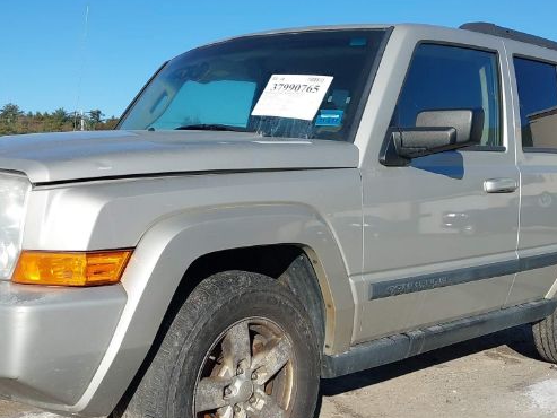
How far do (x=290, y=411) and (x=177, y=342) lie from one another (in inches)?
27.2

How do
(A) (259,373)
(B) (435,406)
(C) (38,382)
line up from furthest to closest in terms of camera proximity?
(B) (435,406)
(A) (259,373)
(C) (38,382)

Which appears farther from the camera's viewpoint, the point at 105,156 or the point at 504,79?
the point at 504,79

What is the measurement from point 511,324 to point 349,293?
5.09 feet

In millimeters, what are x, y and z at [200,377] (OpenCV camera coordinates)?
(-293, 634, 2926)

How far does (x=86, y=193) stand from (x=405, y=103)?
1743mm

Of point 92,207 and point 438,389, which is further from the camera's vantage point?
point 438,389

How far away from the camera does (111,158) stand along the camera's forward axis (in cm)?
270

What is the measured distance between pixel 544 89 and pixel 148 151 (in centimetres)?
293

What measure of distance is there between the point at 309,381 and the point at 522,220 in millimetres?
1786

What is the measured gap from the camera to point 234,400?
3.02 meters

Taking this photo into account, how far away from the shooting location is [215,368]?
3039 mm

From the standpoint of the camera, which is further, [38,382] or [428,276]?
[428,276]

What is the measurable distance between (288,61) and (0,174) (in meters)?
1.74

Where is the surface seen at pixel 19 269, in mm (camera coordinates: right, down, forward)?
(-849, 198, 2563)

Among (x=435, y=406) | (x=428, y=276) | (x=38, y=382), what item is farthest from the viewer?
(x=435, y=406)

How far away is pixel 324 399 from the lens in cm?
445

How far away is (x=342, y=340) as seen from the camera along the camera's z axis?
344cm

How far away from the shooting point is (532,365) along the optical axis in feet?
17.8

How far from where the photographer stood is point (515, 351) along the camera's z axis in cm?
582

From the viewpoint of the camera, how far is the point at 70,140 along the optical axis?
3.13m

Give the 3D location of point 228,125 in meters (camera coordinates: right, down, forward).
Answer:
(-0.24, -0.40, 3.86)

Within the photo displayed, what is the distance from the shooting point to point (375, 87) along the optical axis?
143 inches
